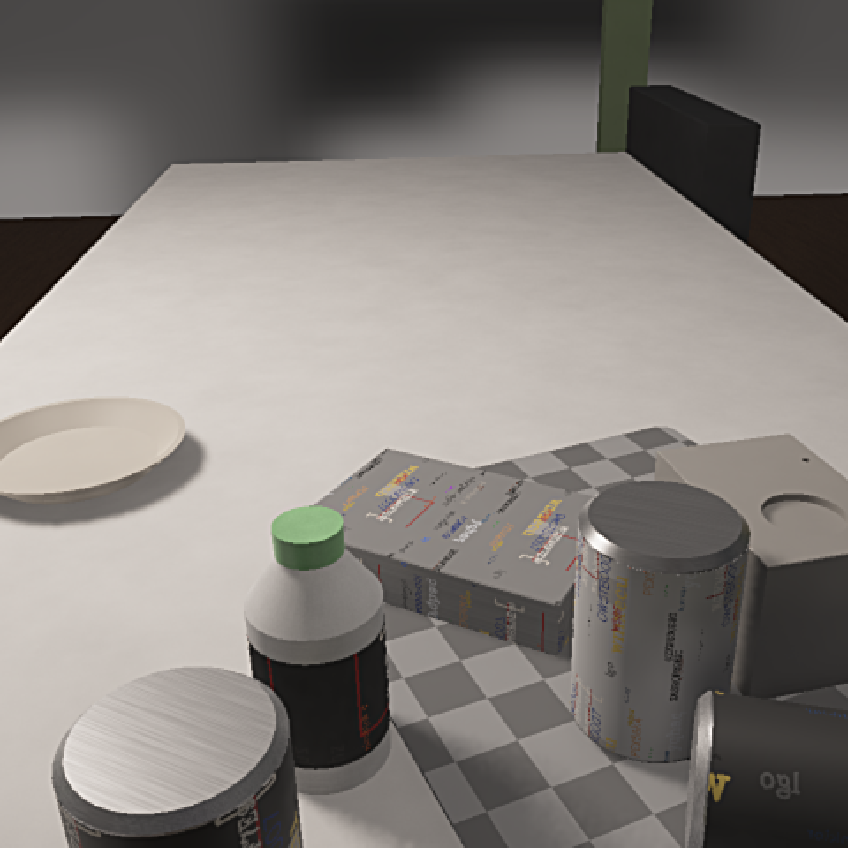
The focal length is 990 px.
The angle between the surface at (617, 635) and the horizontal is 90 degrees.
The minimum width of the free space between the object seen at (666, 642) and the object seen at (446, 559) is 21 millimetres.
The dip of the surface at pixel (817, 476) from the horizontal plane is 0 degrees.
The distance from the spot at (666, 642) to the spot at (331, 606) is 141 millimetres.
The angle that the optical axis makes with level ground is 25 degrees.
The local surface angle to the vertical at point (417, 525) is 90 degrees.
